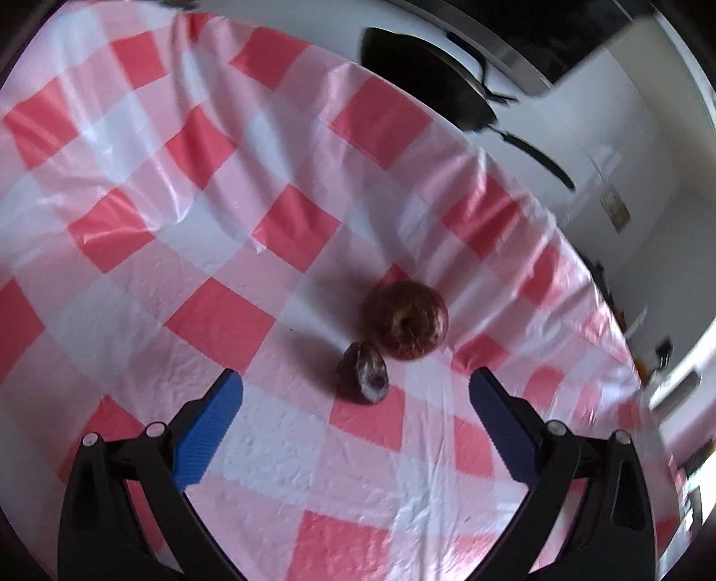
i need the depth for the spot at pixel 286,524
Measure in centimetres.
The depth is 9.5 cm.
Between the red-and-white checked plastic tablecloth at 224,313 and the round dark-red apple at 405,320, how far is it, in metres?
About 0.123 m, straight-line.
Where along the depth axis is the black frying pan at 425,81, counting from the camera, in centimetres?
The camera is 32.8 cm from the black frying pan at 425,81.
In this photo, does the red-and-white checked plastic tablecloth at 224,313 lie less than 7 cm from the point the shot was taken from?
nope
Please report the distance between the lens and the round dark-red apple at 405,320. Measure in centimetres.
Somewhere near 19.4 cm.
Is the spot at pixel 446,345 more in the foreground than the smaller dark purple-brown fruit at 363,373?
nope
